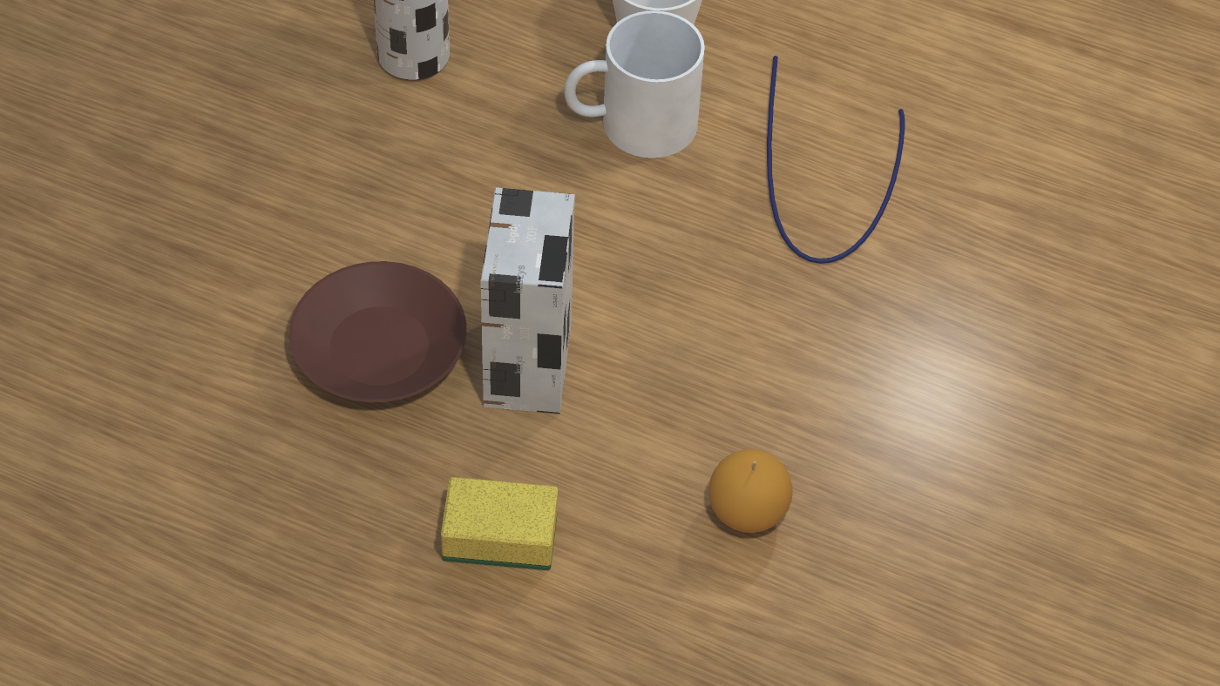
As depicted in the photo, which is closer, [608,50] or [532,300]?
[532,300]

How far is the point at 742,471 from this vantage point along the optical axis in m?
1.852

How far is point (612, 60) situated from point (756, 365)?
296 mm

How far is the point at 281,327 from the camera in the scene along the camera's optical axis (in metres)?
1.998

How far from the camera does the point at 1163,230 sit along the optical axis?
6.856ft

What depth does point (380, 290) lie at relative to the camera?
201.1cm

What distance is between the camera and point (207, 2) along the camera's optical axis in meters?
2.222

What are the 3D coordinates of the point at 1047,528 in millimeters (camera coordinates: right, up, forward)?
(348, -148, 1900)

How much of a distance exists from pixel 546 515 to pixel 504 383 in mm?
132

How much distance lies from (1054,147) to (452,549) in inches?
27.01

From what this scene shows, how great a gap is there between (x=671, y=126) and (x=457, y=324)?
0.906 ft

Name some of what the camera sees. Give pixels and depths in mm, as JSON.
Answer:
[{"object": "plate", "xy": [377, 332], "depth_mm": 1993}, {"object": "mug", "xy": [641, 102], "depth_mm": 2067}]

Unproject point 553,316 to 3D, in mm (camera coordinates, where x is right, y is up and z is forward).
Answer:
(-43, 21, 1848)

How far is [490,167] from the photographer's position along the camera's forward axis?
6.924 ft

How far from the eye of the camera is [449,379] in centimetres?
197.1

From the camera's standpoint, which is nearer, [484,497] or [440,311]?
[484,497]

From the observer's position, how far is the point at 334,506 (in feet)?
6.212
